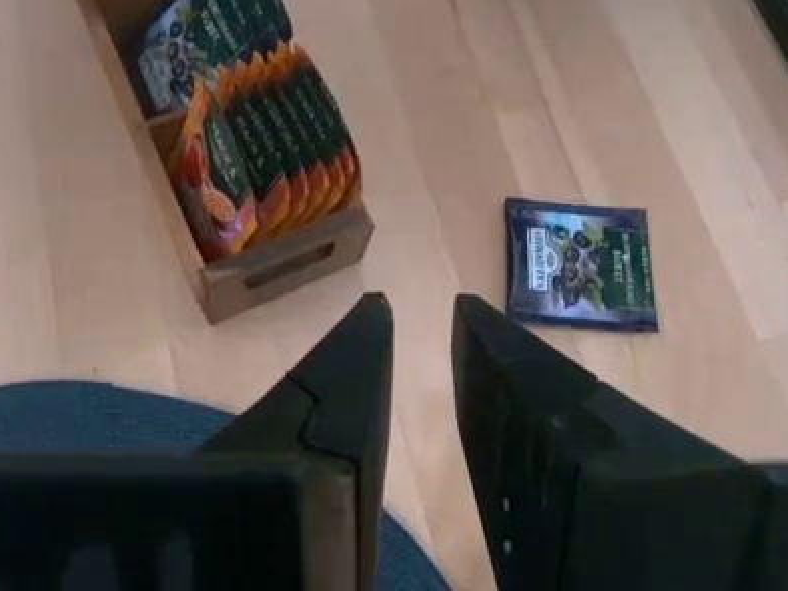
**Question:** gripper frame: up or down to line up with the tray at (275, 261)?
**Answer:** down

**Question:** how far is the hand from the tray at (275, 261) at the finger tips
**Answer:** 161 mm

